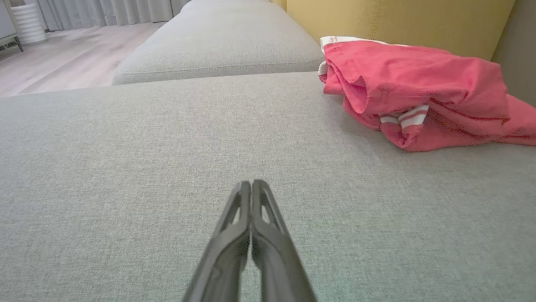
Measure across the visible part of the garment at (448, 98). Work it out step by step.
Real size ≈ 8.3 cm
Endpoints: (442, 147), (454, 55)
Size in the image = sqrt((454 - 442)^2 + (147 - 55)^2) = 93 px
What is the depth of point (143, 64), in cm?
66.1
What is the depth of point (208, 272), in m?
0.07
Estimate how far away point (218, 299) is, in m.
0.06
